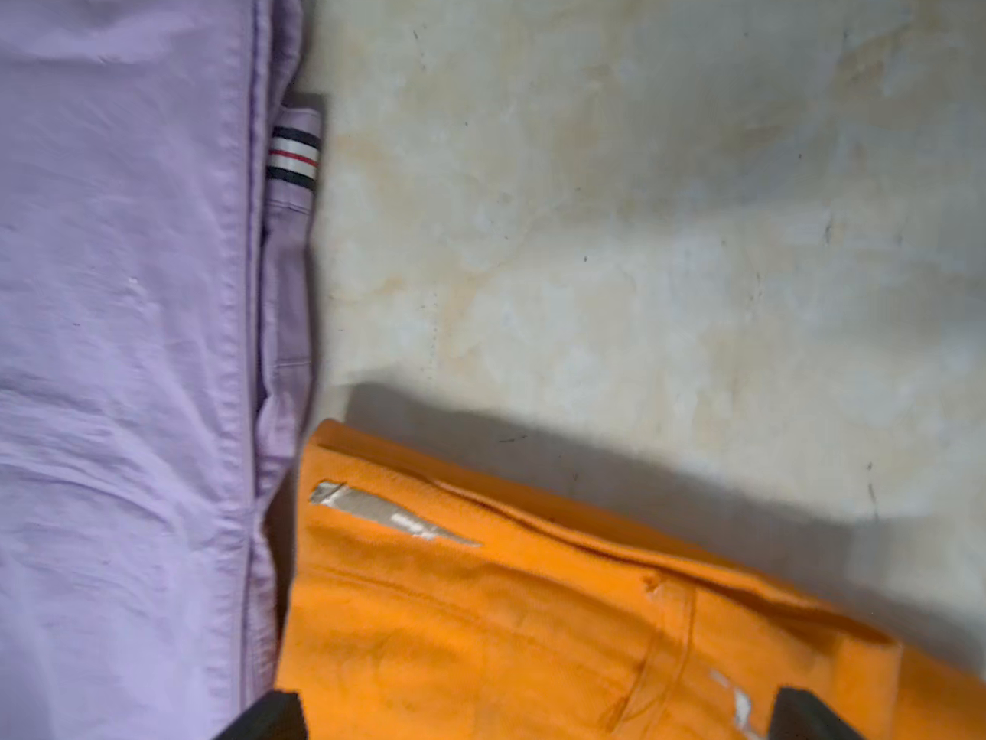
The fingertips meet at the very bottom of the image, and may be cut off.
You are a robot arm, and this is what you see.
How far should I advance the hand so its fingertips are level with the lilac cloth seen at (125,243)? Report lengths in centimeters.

16.8

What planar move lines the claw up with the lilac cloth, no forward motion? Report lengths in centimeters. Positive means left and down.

[+17.0, -5.7]

